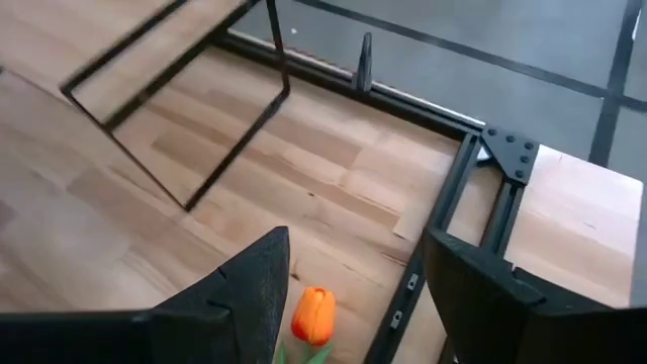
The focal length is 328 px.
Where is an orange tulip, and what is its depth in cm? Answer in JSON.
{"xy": [313, 314], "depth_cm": 26.7}
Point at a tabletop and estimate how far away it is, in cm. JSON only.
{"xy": [576, 222], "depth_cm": 33.2}
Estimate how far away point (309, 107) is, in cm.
42.0
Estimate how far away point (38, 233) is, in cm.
34.0
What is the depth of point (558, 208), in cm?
34.0
